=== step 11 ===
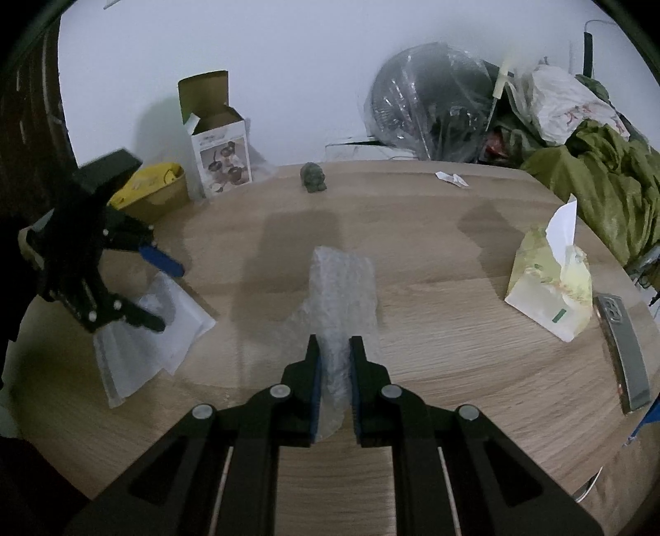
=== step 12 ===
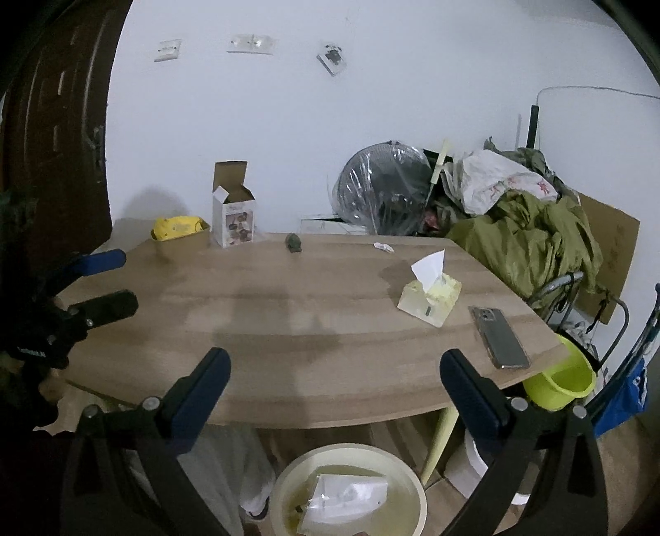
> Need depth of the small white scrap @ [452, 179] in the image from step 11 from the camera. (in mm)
409 millimeters.
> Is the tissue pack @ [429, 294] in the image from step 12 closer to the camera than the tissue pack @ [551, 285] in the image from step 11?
No.
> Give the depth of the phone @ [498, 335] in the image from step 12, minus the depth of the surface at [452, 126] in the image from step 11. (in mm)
-109 millimeters.
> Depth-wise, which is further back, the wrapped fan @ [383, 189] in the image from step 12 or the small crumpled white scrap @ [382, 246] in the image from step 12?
The wrapped fan.
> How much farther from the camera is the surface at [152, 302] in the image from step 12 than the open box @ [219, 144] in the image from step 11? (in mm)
58 millimeters.
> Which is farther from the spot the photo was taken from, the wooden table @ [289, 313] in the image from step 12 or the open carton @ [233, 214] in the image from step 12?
The open carton.
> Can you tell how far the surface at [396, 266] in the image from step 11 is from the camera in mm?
257 millimeters.
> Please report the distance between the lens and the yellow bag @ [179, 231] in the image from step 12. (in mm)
550 millimeters.
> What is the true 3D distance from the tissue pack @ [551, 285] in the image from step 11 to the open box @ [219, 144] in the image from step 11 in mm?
466 millimeters.
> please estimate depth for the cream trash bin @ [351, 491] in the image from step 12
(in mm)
302 millimeters.
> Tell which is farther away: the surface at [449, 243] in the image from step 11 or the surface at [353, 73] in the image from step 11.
The surface at [353, 73] in the image from step 11.
